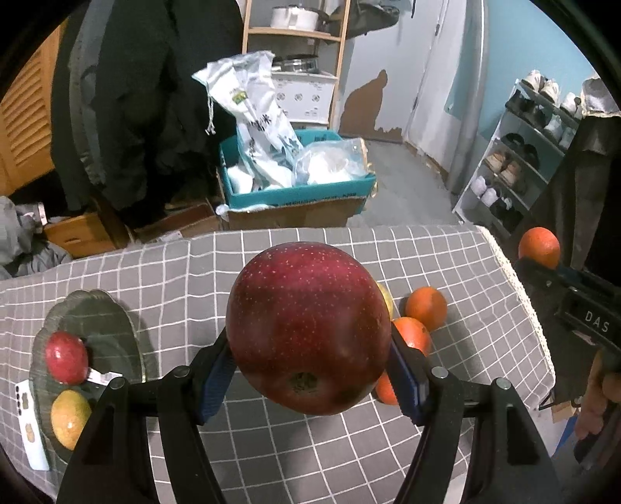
In this image, the depth of pixel [144, 180] is roughly 44.2 cm.
Looking at pixel [285, 146] and pixel [366, 120], the one further back is pixel [366, 120].
The real-world distance between pixel [349, 420] and pixel [144, 180] is approximately 61.3 cm.
